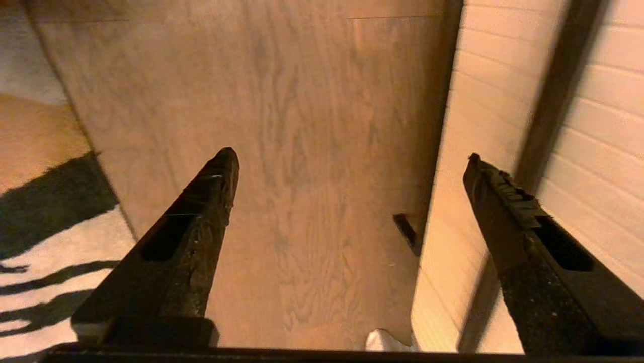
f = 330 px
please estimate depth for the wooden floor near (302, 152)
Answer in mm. 504
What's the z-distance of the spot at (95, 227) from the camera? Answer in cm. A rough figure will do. 49
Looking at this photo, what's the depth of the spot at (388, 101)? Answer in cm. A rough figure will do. 49
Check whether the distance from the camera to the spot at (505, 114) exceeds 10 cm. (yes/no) Yes.
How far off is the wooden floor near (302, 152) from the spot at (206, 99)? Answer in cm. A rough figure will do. 16
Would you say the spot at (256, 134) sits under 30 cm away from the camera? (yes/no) No.
